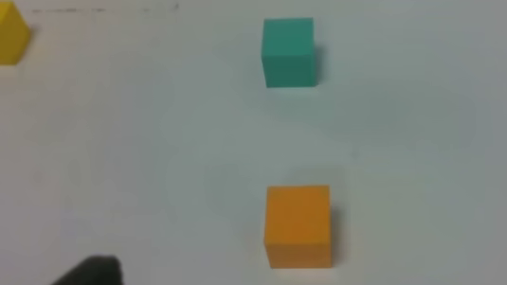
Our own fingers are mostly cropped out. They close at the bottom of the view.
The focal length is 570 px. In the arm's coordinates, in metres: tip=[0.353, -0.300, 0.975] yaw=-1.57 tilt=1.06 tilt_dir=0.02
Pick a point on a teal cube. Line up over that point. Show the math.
Teal cube: pixel (289, 52)
Spot straight below the gripper: below the image
Gap right in the image ≈ -0.021 m
Gap up in the image ≈ 0.273 m
Image right, in the arm's axes = (cos(yaw), sin(yaw)) = (cos(-1.57), sin(-1.57)) = (0.001, -1.000)
Image up, in the arm's axes = (-sin(yaw), cos(yaw)) = (1.000, 0.001)
Move = gap right × image right + gap up × image up = -0.021 × (0.001, -1.000) + 0.273 × (1.000, 0.001) = (0.273, 0.021) m
Goal = tip + move = (0.353, -0.300) + (0.273, 0.021) = (0.626, -0.279) m
Distance to move = √(0.273² + 0.021²) = 0.274 m
Lined up before moving (within 0.02 m)? 0.274 ≥ 0.02, so no
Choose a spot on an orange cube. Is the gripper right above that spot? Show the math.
Orange cube: pixel (298, 225)
Spot straight below the gripper: below the image
Gap right in the image ≈ -0.014 m
Gap up in the image ≈ 0.122 m
Image right, in the arm's axes = (cos(yaw), sin(yaw)) = (cos(-1.57), sin(-1.57)) = (0.001, -1.000)
Image up, in the arm's axes = (-sin(yaw), cos(yaw)) = (1.000, 0.001)
Move = gap right × image right + gap up × image up = -0.014 × (0.001, -1.000) + 0.122 × (1.000, 0.001) = (0.122, 0.014) m
Goal = tip + move = (0.353, -0.300) + (0.122, 0.014) = (0.475, -0.286) m
Distance to move = √(0.122² + 0.014²) = 0.123 m
Lined up (within 0.02 m)? 0.123 ≥ 0.02, so no
